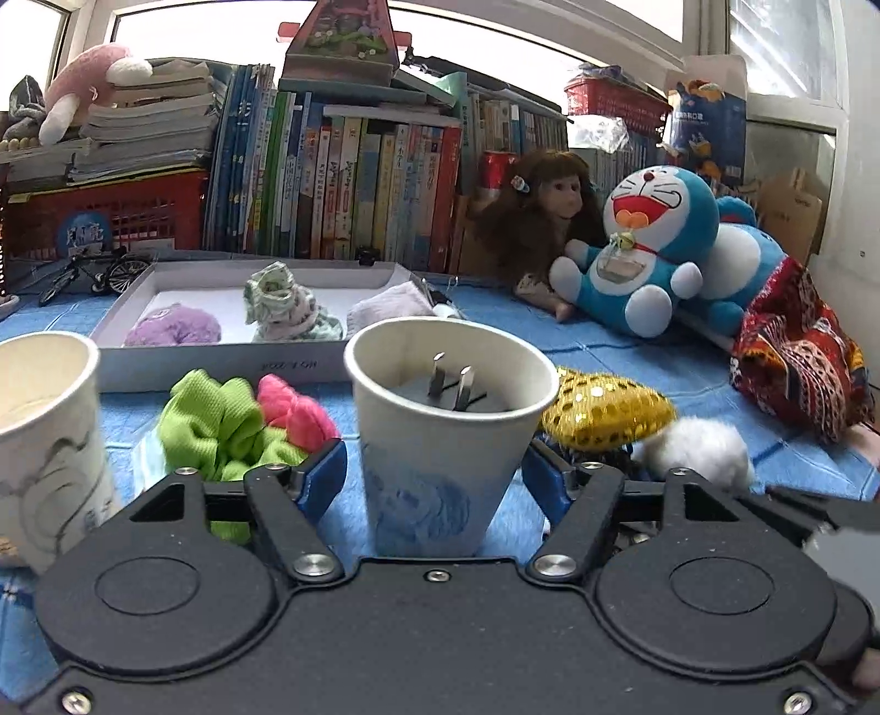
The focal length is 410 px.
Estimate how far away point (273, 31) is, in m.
0.537
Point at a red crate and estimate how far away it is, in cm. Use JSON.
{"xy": [591, 95], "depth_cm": 62.8}
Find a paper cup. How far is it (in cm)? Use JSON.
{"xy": [438, 470], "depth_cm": 12.3}
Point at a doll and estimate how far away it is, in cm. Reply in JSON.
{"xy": [545, 204], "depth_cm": 53.1}
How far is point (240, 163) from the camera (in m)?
0.455
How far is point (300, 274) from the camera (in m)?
0.454
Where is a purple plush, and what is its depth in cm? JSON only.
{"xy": [175, 324], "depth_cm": 25.4}
